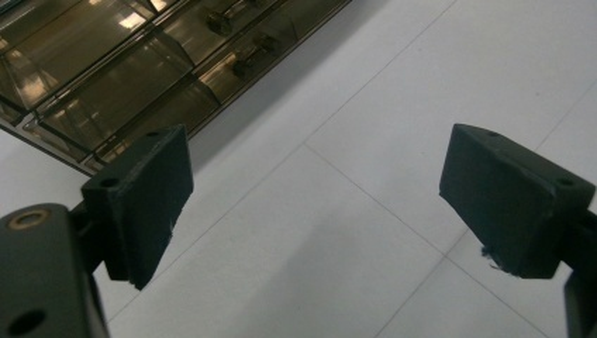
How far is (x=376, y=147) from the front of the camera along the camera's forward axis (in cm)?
16.4

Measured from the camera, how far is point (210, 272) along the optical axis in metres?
0.153

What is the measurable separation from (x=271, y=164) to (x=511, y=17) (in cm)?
16.9

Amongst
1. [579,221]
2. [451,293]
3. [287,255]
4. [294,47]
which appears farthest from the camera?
[294,47]

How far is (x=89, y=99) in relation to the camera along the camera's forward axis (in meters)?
0.143

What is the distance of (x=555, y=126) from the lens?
14.7 centimetres

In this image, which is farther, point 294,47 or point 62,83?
point 294,47

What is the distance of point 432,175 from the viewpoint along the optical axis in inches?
5.91

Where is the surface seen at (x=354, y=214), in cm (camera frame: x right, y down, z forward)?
(2.7, 2.2, 15.0)

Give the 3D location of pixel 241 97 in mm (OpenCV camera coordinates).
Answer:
(-38, -48, 205)

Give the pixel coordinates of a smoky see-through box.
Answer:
(127, 78)

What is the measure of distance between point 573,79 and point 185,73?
0.204 metres

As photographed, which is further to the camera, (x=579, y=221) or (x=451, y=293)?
(x=451, y=293)

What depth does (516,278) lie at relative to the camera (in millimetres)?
123

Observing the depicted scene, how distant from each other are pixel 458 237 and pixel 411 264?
2.4 cm

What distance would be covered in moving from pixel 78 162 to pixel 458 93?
204 mm

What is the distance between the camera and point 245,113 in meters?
0.198

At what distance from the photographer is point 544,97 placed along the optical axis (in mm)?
155
